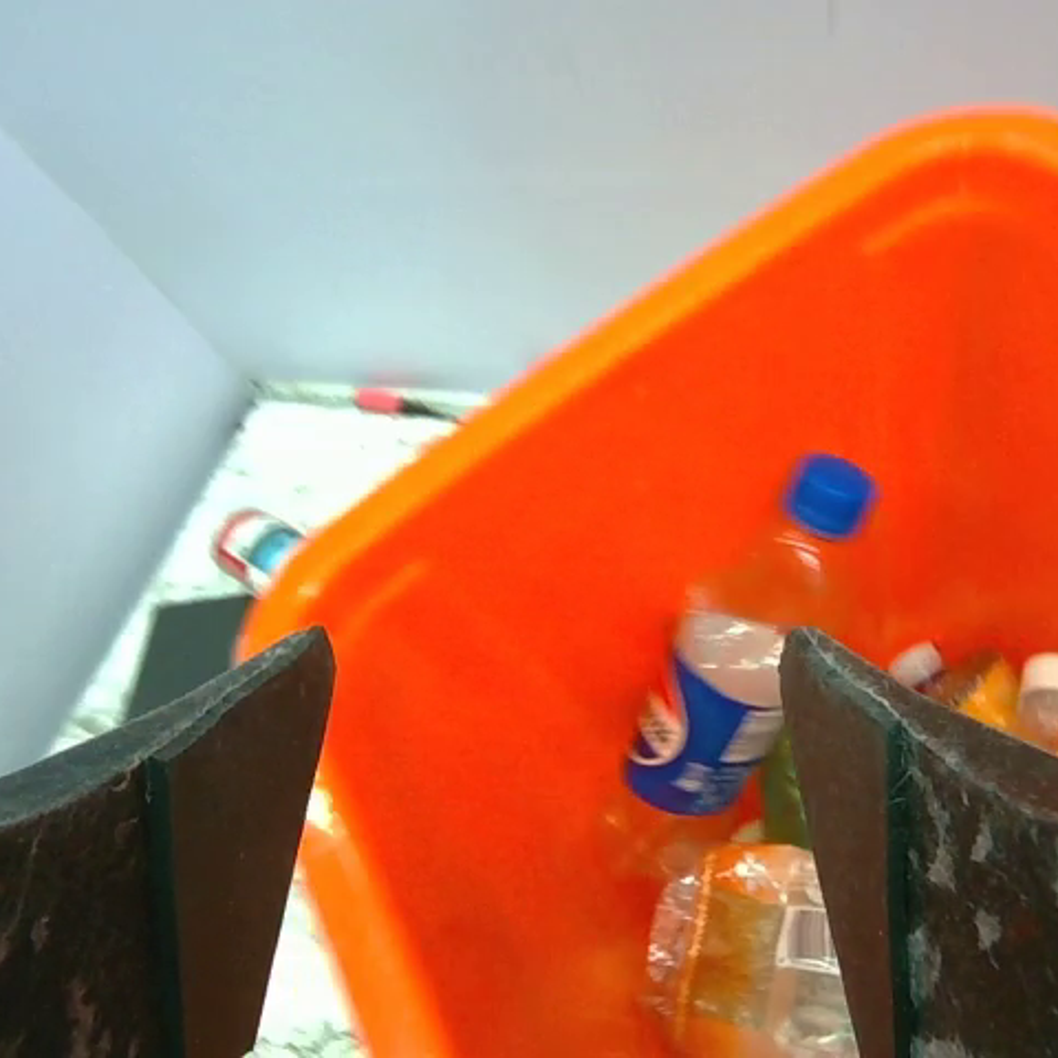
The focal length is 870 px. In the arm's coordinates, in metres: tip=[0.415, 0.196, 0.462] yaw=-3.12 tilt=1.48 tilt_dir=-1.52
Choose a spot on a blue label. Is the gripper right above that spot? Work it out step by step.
Blue label: pixel (704, 739)
Where the gripper would land: (747, 908)
Gap right in the image ≈ -0.008 m
Gap up in the image ≈ 0.061 m
Image right, in the arm's axes = (cos(yaw), sin(yaw)) = (cos(-3.12), sin(-3.12)) = (-1.000, -0.022)
Image up, in the arm's axes = (-sin(yaw), cos(yaw)) = (0.022, -1.000)
Move = gap right * image right + gap up * image up = -0.008 * (-1.000, -0.022) + 0.061 * (0.022, -1.000) = (0.009, -0.061) m
New position = tip + move = (0.415, 0.196) + (0.009, -0.061) = (0.424, 0.135) m
Length of the move = sqrt(0.009^2 + (-0.061)^2) = 0.062 m
Lined up (within 0.02 m)? 0.062 >= 0.02, so no
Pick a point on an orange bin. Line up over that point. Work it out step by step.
Orange bin: pixel (1008, 309)
Where the gripper would land: (747, 908)
Gap right in the image ≈ 0.126 m
Gap up in the image ≈ 0.164 m
Image right, in the arm's axes = (cos(yaw), sin(yaw)) = (cos(-3.12), sin(-3.12)) = (-1.000, -0.022)
Image up, in the arm's axes = (-sin(yaw), cos(yaw)) = (0.022, -1.000)
Move = gap right * image right + gap up * image up = 0.126 * (-1.000, -0.022) + 0.164 * (0.022, -1.000) = (-0.122, -0.167) m
New position = tip + move = (0.415, 0.196) + (-0.122, -0.167) = (0.293, 0.029) m
Length of the move = sqrt((-0.122)^2 + (-0.167)^2) = 0.207 m
Lined up already (within 0.02 m)? 0.207 >= 0.02, so no
